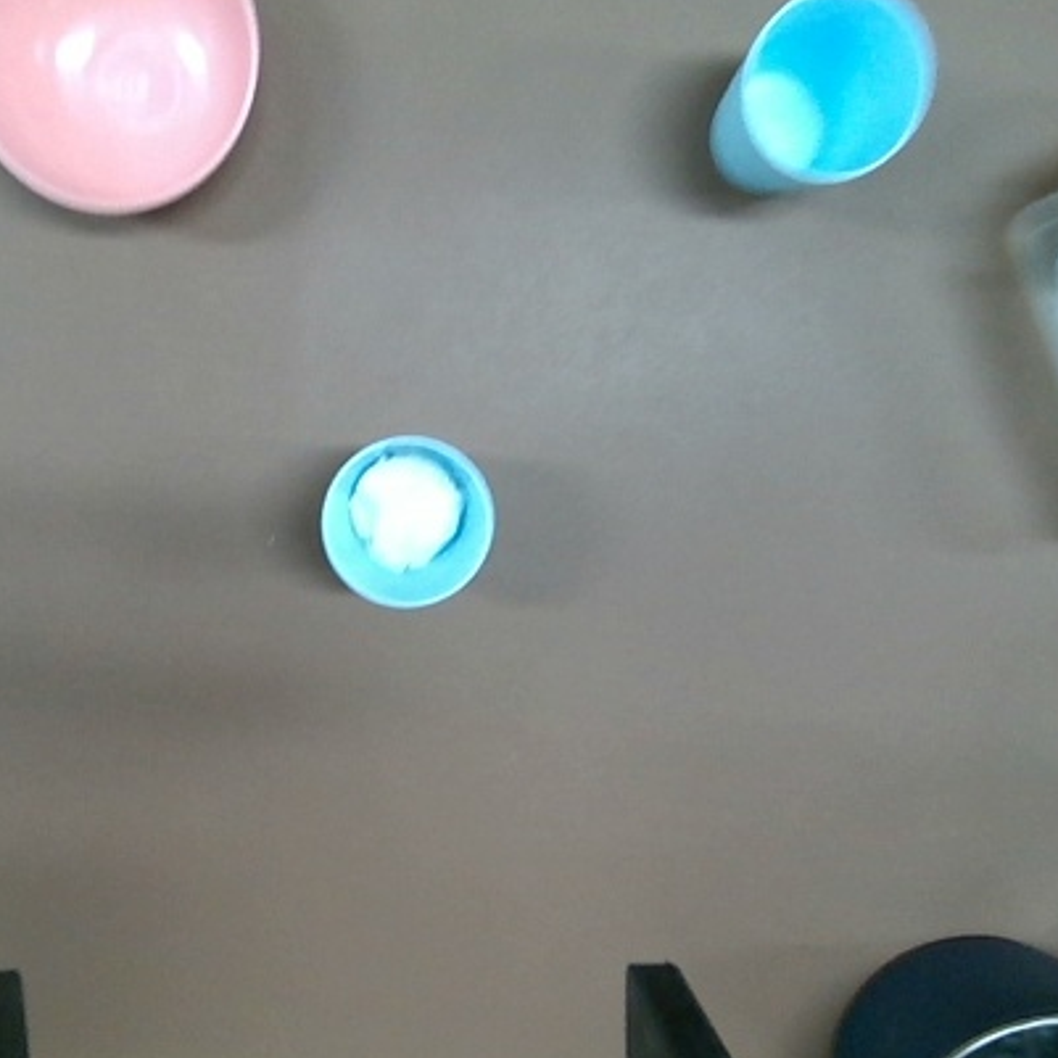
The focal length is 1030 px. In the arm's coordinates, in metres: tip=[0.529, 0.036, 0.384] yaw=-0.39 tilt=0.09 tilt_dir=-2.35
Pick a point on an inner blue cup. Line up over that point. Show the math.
Inner blue cup: at (399, 589)
Spot straight below the gripper: (392, 584)
Error right in the image ≈ 0.003 m
Error up in the image ≈ -0.003 m
Image right, in the arm's axes = (cos(yaw), sin(yaw)) = (cos(-0.39), sin(-0.39)) = (0.925, -0.380)
Image up, in the arm's axes = (-sin(yaw), cos(yaw)) = (0.380, 0.925)
Move = error right * image right + error up * image up = 0.003 * (0.925, -0.380) + (-0.003) * (0.380, 0.925) = (0.002, -0.004) m
New position = tip + move = (0.529, 0.036) + (0.002, -0.004) = (0.531, 0.032) m
Distance to move = sqrt(0.002^2 + (-0.004)^2) = 0.004 m
Lined up to begin with (within 0.02 m)? 0.004 < 0.02, so yes
